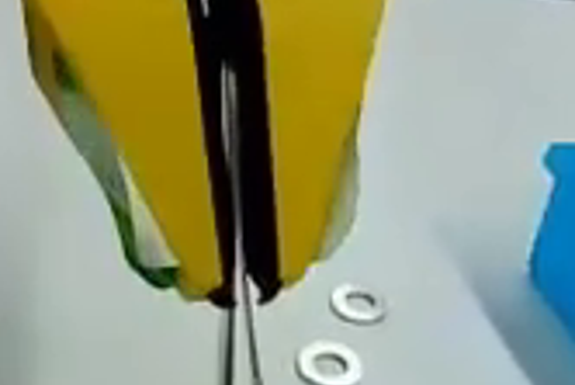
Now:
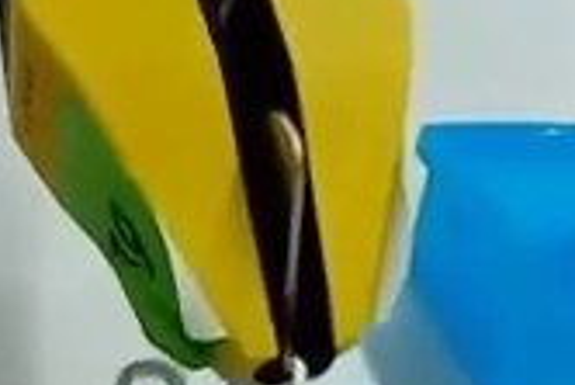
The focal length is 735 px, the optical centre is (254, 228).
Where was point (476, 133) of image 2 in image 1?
out of view
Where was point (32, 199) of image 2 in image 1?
hidden
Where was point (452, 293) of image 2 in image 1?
out of view
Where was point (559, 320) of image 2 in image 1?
out of view
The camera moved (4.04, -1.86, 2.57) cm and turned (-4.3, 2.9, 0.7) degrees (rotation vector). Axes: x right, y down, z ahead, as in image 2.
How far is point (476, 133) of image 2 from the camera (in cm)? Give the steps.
Same point in image 1: out of view, so can't triangulate
Depth ≈ 22.9 cm
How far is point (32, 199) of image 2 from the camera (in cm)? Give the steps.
Same point in image 1: hidden, so can't triangulate
Depth ≈ 26.2 cm
